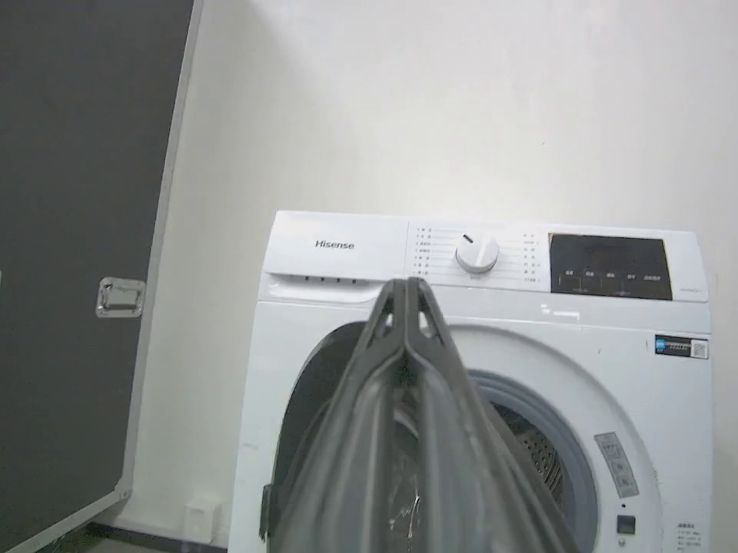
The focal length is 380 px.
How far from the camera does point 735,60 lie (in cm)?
89.4

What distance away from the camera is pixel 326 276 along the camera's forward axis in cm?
53.5

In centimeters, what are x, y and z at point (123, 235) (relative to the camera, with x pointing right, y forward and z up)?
(-66.3, 108.6, 11.2)

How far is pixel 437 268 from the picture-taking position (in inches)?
20.27

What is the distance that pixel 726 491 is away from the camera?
0.823m

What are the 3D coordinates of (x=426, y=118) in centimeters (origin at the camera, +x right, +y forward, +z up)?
(16.3, 107.3, 46.0)

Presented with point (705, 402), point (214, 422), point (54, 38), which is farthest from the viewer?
point (214, 422)

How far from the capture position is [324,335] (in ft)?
1.712

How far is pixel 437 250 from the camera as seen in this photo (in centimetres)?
52.3

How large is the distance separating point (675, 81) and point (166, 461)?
1.814 m

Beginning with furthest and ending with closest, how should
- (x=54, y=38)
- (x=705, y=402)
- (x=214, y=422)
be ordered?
(x=214, y=422)
(x=54, y=38)
(x=705, y=402)

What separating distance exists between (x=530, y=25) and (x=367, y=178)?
667 millimetres

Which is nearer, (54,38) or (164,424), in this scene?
(54,38)

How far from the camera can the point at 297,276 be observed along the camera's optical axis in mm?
548

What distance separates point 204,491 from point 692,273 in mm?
1266

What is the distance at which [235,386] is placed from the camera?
1.113 m

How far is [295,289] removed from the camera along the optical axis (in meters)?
0.545

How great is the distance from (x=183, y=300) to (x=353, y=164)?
644 millimetres

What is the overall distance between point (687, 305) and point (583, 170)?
0.654 metres

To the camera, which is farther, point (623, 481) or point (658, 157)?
point (658, 157)

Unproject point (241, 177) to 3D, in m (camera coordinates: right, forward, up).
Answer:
(-0.386, 1.180, 0.301)

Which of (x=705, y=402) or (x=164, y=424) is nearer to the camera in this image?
(x=705, y=402)

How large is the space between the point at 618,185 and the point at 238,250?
42.98 inches
